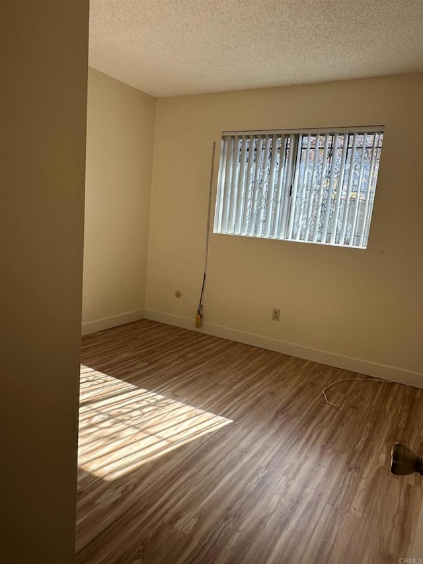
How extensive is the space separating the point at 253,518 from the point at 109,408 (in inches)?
48.1

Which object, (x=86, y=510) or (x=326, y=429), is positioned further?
(x=326, y=429)

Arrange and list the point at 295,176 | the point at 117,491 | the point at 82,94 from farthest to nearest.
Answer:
the point at 295,176 > the point at 117,491 > the point at 82,94

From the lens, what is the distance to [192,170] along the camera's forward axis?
14.3 ft

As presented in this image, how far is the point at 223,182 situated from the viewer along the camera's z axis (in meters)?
4.21

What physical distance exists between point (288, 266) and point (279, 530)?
2531mm

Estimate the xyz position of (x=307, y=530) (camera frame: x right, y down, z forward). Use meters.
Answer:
(0.41, 1.06, 1.69)

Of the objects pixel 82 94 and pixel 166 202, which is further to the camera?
pixel 166 202

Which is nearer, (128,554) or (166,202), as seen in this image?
(128,554)

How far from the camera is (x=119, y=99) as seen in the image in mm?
4004

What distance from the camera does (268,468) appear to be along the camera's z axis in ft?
6.91

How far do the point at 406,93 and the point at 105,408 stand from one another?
10.8ft

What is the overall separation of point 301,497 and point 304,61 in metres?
2.99

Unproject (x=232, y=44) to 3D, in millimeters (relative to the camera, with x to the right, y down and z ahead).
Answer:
(156, -1725, 2885)

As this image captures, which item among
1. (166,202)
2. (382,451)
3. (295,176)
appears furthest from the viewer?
(166,202)

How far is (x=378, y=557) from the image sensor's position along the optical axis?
158cm

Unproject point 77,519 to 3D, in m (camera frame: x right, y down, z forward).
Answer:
(-0.55, 0.98, 1.63)

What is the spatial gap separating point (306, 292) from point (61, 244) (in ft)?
10.3

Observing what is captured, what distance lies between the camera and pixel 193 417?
2.55m

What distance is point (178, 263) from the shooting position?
179 inches

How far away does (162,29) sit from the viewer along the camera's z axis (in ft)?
8.97

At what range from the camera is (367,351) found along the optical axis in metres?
3.54

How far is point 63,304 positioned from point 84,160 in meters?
0.34
